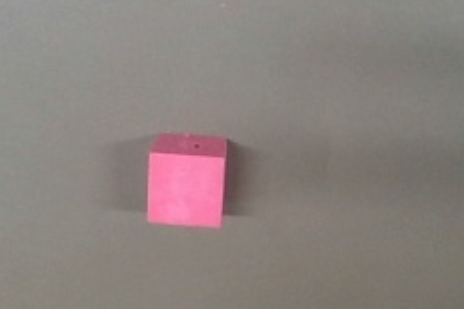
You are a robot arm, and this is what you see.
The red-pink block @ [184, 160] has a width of 6.0 cm.
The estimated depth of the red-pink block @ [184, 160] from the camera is 57.4 cm.
